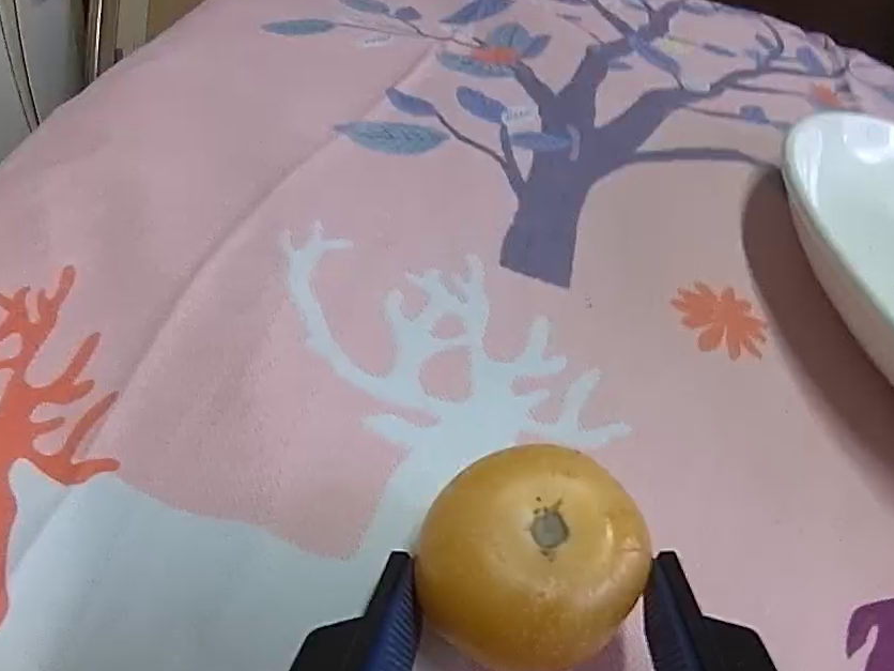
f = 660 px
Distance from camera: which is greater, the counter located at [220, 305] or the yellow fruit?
counter
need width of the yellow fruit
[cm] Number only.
4
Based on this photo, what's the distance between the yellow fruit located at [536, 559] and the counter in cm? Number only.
12
